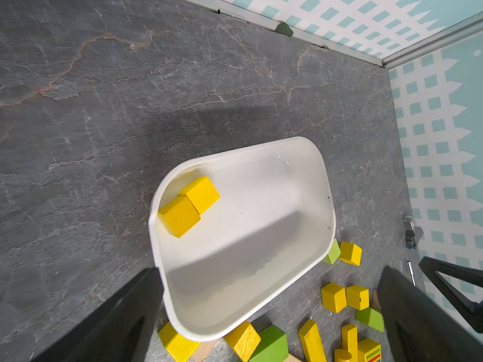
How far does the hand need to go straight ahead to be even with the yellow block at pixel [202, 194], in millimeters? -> The yellow block at pixel [202, 194] is 150 millimeters ahead.
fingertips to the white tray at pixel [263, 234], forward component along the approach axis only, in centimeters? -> The white tray at pixel [263, 234] is 19 centimeters ahead.
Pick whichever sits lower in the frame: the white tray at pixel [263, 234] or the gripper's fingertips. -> The gripper's fingertips are lower in the frame.
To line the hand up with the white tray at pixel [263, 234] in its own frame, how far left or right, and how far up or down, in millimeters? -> The in-plane displacement from the gripper axis to the white tray at pixel [263, 234] amounts to 6 millimeters to the left and 163 millimeters down.
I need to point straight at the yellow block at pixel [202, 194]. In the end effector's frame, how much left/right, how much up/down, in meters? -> To center the yellow block at pixel [202, 194] on the tool axis, the gripper moves 0.07 meters to the left and 0.07 meters down.
